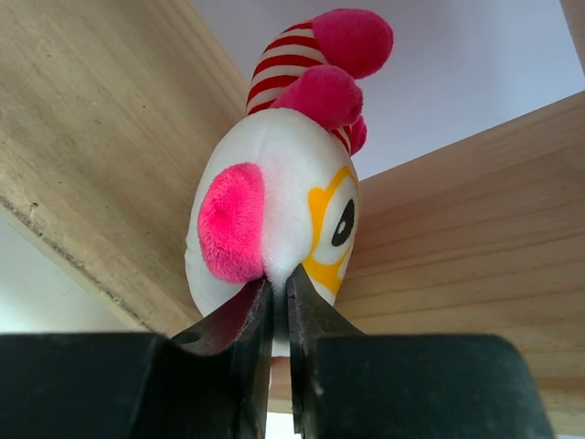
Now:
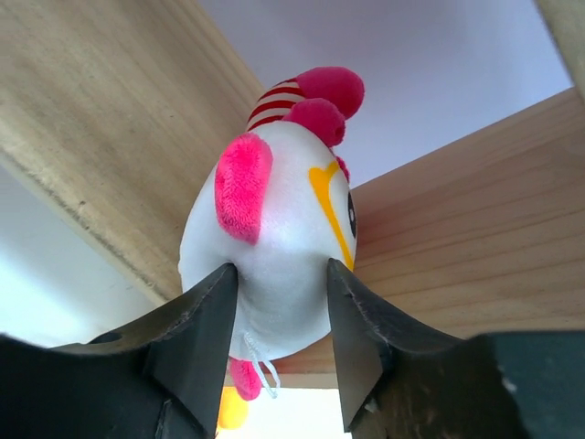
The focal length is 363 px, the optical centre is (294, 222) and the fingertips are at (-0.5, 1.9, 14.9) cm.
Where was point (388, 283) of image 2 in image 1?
[383, 300]
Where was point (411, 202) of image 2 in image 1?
[406, 209]
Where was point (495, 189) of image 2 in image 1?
[496, 201]
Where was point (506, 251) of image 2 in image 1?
[514, 271]
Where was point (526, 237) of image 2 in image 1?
[534, 257]
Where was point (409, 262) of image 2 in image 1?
[406, 276]
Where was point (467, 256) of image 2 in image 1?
[471, 274]
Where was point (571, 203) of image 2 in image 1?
[582, 222]
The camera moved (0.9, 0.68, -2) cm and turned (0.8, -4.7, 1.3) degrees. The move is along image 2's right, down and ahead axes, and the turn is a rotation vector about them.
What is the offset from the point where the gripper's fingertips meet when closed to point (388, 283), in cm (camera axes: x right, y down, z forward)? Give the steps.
Same point in image 1: (383, 300)
Lens distortion: small
Corrected for the turn = (383, 300) rotated by (-0.8, 4.7, -1.3) degrees = (417, 305)
Shift in x = 417 - 388 = 29 px
Pixels from centre = 417 - 294 = 123 px
Depth = (focal length * move right - pixels from centre * move ahead) / shift = (363 * 0.9 - 123 * (-2)) / 29 = (326.7 - (-246)) / 29 = 572.7 / 29 = 19.7 cm
Right of the camera = (x - centre x) * depth / focal length = (388 - 294) * 19.7 / 363 = 5.1 cm
Down from the camera = (y - centre y) * depth / focal length = (283 - 222) * 19.7 / 363 = 3.3 cm
From the fingertips = (right, down, depth) - fingertips = (5.1, 3.3, 19.7) - (-0.5, 1.9, 14.9) = (5.6, 1.4, 4.8) cm
Would the fingertips close on that exact spot? no
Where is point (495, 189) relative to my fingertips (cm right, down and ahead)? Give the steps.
Same point in image 1: (496, 201)
Lens distortion: small
Corrected for the turn = (496, 201) rotated by (-0.8, 4.7, -1.3) degrees = (536, 200)
Shift in x = 536 - 495 = 41 px
Pixels from centre = 536 - 294 = 242 px
Depth = (focal length * move right - pixels from centre * move ahead) / shift = (363 * 0.9 - 242 * (-2)) / 41 = (326.7 - (-484)) / 41 = 810.7 / 41 = 19.8 cm
Right of the camera = (x - centre x) * depth / focal length = (495 - 294) * 19.8 / 363 = 11.0 cm
Down from the camera = (y - centre y) * depth / focal length = (189 - 222) * 19.8 / 363 = -1.8 cm
From the fingertips = (right, down, depth) - fingertips = (11.0, -1.8, 19.8) - (-0.5, 1.9, 14.9) = (11.5, -3.7, 4.9) cm
Would the fingertips close on that exact spot? no
